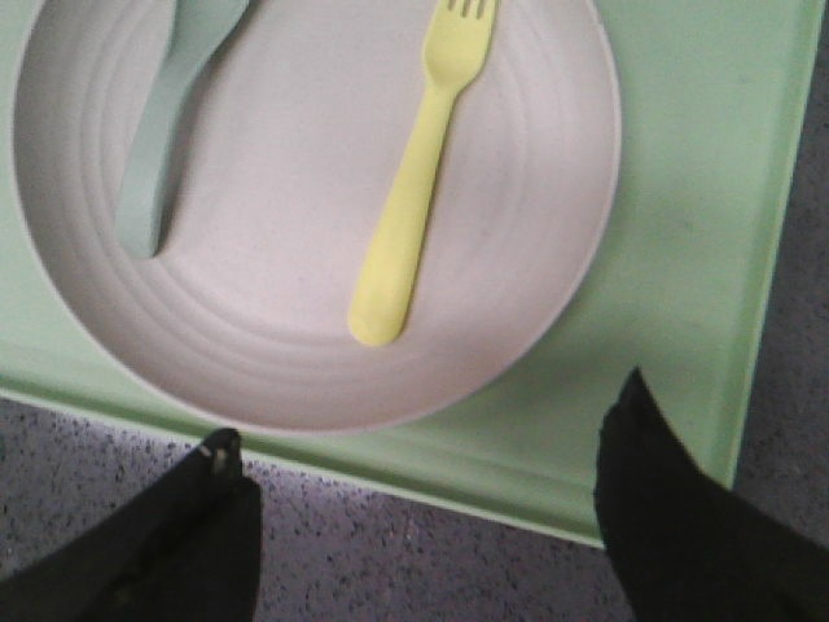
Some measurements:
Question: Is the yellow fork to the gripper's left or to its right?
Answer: Right

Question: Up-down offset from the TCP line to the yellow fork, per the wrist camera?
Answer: Up 7.9 centimeters

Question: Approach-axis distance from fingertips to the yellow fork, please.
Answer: 18.8 centimeters

